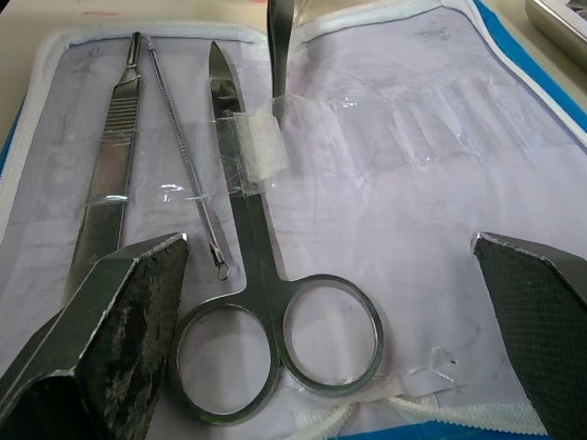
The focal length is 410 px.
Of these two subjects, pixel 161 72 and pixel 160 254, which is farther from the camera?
pixel 161 72

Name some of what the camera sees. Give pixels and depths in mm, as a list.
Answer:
- thin probe (184, 151): 124 mm
- flat handle (106, 183): 114 mm

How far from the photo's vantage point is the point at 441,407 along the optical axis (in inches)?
3.22

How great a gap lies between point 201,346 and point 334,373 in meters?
0.029

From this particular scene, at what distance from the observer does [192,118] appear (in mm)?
133

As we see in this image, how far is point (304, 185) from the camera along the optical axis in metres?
0.116

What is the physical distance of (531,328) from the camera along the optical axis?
0.081 metres

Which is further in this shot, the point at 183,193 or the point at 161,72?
the point at 161,72

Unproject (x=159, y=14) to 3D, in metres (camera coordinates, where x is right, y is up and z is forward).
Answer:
(-0.062, 0.095, 0.188)

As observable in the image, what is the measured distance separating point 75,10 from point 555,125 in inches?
8.05

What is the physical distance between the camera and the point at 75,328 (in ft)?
0.191

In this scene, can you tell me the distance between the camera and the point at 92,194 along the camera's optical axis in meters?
0.111

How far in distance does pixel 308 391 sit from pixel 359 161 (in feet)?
0.217

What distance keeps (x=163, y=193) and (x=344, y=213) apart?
50 mm

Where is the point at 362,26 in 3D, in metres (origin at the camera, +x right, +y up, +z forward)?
(0.029, 0.081, 0.173)

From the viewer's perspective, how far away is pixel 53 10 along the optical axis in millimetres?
187

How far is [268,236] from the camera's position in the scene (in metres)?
0.107

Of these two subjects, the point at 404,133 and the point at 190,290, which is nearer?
the point at 190,290
